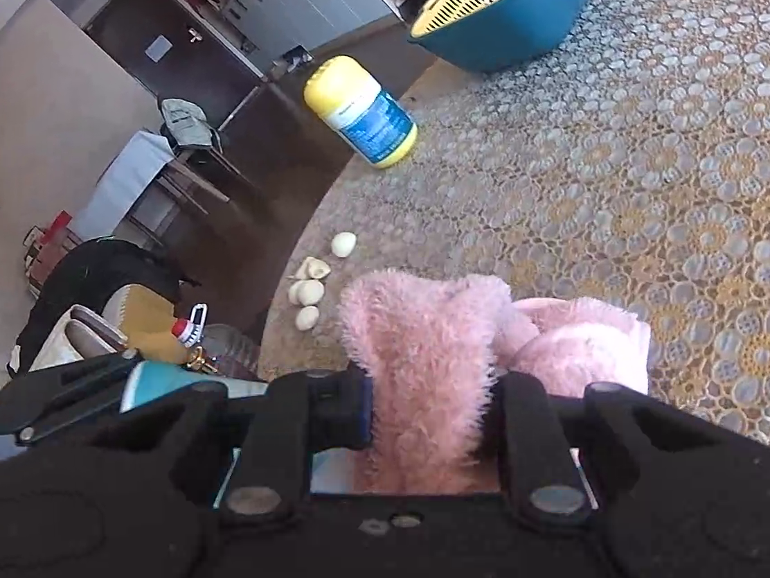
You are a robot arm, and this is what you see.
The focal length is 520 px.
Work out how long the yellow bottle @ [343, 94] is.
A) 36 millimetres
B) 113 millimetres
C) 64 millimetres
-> B
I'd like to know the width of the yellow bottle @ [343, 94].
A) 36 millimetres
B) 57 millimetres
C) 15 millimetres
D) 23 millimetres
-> B
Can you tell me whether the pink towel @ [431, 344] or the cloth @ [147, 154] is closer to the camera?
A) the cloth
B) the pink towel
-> B
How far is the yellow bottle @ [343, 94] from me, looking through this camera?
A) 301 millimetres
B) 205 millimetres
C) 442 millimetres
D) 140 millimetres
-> C
